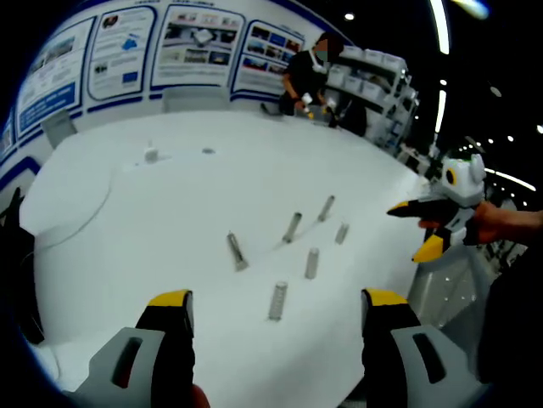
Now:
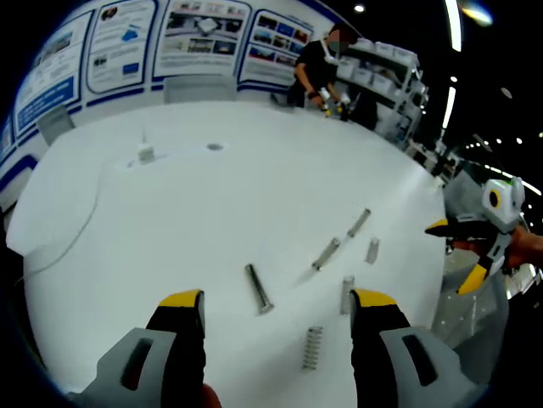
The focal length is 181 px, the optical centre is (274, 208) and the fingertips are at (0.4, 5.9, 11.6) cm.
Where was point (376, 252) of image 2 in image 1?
[344, 234]
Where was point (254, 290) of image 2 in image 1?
[234, 254]
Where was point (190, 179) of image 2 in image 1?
[189, 176]
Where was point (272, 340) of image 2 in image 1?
[245, 292]
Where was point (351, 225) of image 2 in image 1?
[320, 210]
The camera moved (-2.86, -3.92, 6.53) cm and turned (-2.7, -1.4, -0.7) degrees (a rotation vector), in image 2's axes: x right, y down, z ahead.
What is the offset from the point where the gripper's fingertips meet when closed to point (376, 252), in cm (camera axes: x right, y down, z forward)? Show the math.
Match in image 1: (344, 234)
Lens distortion: too large to triangulate
Estimated depth ≈ 26.7 cm
Right of the camera ≈ 17.4 cm
Down from the camera ≈ 7.5 cm
From the fingertips = (right, down, depth) - fingertips = (17.4, 7.5, 26.7) - (0.4, 5.9, 11.6) = (17.0, 1.6, 15.1) cm
Is that point where the fingertips would close? no
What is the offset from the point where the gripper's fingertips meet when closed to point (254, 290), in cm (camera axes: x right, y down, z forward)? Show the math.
Match in image 1: (234, 254)
Lens distortion: too large to triangulate
Estimated depth ≈ 18.4 cm
Right of the camera ≈ -2.1 cm
Down from the camera ≈ 9.1 cm
From the fingertips = (right, down, depth) - fingertips = (-2.1, 9.1, 18.4) - (0.4, 5.9, 11.6) = (-2.5, 3.2, 6.8) cm
Is that point where the fingertips would close? no
